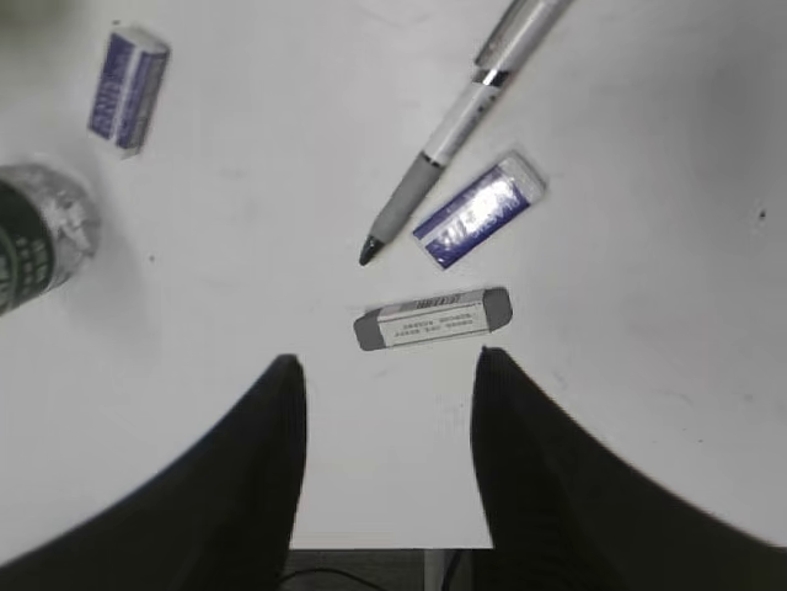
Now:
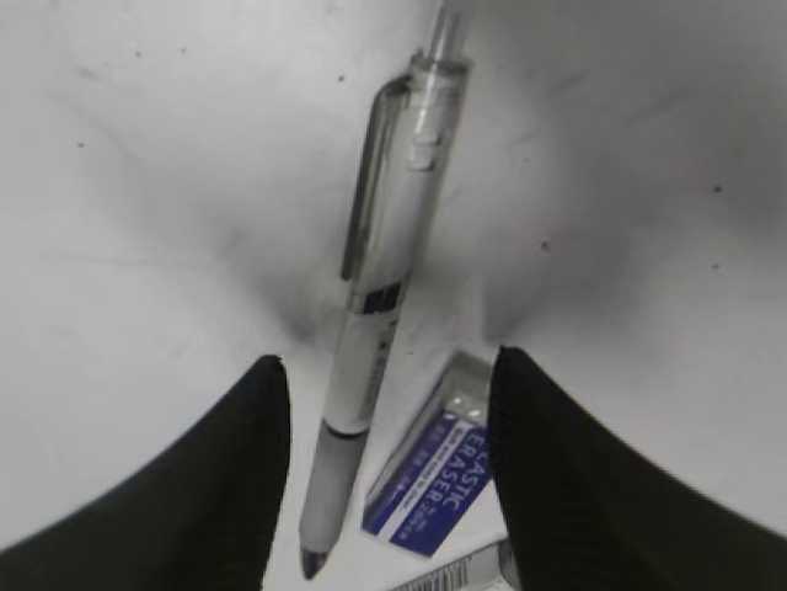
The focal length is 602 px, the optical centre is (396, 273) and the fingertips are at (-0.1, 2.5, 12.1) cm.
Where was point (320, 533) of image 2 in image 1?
[387, 227]
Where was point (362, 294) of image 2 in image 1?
[484, 71]
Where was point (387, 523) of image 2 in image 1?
[430, 233]
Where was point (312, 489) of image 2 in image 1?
[396, 194]
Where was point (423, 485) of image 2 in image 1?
[463, 212]
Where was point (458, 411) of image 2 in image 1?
[503, 169]
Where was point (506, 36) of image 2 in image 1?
out of view
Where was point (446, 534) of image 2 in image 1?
[462, 255]
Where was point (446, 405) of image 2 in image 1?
[499, 164]
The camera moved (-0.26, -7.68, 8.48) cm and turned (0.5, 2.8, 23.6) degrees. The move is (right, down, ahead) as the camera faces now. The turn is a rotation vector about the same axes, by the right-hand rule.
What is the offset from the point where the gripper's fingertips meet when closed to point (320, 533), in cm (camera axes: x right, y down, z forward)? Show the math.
In image 1: (387, 227)
Lens distortion: small
Corrected for the turn = (387, 227) rotated by (-0.5, -2.8, -23.6) degrees = (342, 245)
Shift in y = 245 - 533 = -288 px
Pixels from centre = 245 - 273 = -28 px
Depth = (focal length * move down - pixels from centre * move ahead) / shift = (602 * (-7.68) - (-28) * 8.48) / (-288) = (-4623.36 - (-237.44)) / (-288) = -4385.92 / (-288) = 15.2 cm
Right of the camera = (x - centre x) * depth / focal length = (320 - 396) * 15.2 / 602 = -1.9 cm
Down from the camera = (y - centre y) * depth / focal length = (533 - 273) * 15.2 / 602 = 6.6 cm
Offset = (right, down, depth) - fingertips = (-1.9, 6.6, 15.2) - (-0.1, 2.5, 12.1) = (-1.8, 4.1, 3.1) cm
Between the fingers? no
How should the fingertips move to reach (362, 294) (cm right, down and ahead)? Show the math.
In image 1: (484, 71)
Lens distortion: small
Corrected for the turn = (484, 71) rotated by (-0.5, -2.8, -23.6) degrees = (368, 65)
Shift in y = 65 - 294 = -229 px
Pixels from centre = 65 - 273 = -208 px
Depth = (focal length * move down - pixels from centre * move ahead) / shift = (602 * (-7.68) - (-208) * 8.48) / (-229) = (-4623.36 - (-1763.84)) / (-229) = -2859.52 / (-229) = 12.5 cm
Right of the camera = (x - centre x) * depth / focal length = (362 - 396) * 12.5 / 602 = -0.7 cm
Down from the camera = (y - centre y) * depth / focal length = (294 - 273) * 12.5 / 602 = 0.4 cm
Offset = (right, down, depth) - fingertips = (-0.7, 0.4, 12.5) - (-0.1, 2.5, 12.1) = (-0.6, -2.1, 0.4) cm
Between the fingers? maybe
